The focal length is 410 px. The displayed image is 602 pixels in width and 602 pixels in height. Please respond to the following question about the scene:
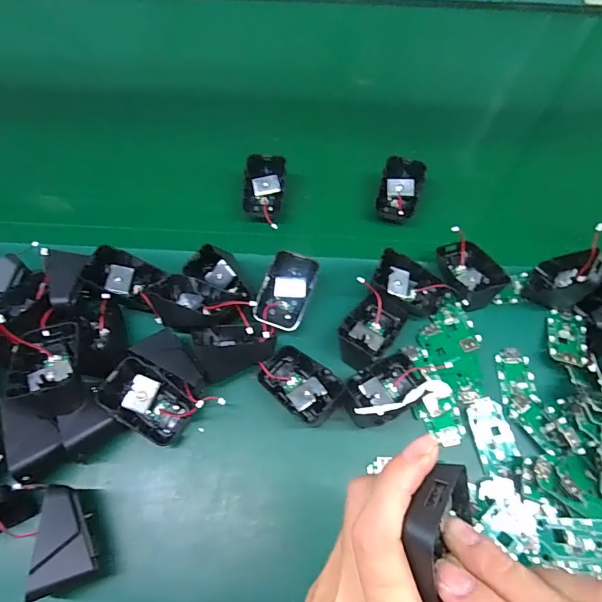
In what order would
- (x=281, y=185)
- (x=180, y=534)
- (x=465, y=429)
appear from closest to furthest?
(x=180, y=534) < (x=465, y=429) < (x=281, y=185)

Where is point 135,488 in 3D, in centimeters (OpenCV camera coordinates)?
(-13.1, 14.9, 32.9)

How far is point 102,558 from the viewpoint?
1.008 ft

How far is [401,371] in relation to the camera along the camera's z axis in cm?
36.2

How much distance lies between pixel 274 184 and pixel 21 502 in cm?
36.7

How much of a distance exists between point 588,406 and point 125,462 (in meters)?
0.377

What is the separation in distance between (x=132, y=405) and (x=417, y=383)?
0.236 meters

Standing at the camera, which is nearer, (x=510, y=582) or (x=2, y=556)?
(x=510, y=582)

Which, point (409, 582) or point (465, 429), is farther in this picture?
point (465, 429)

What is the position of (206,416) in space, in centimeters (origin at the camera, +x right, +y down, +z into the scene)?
(-8.1, 9.9, 35.5)

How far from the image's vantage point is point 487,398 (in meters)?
0.353

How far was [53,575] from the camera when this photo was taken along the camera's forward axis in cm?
26.8

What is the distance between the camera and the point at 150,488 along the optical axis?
12.92 inches

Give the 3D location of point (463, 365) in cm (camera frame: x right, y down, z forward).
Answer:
(14.3, 5.7, 36.4)

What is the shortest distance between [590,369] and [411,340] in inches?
5.87

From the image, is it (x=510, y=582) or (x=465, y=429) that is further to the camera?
(x=465, y=429)

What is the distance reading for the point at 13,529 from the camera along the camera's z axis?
311 millimetres

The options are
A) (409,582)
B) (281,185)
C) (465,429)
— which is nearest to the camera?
(409,582)

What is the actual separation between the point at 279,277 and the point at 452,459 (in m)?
0.214

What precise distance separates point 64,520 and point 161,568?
78 mm

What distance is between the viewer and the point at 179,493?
326 millimetres

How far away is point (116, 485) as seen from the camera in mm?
331

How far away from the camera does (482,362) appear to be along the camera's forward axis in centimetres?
37.0
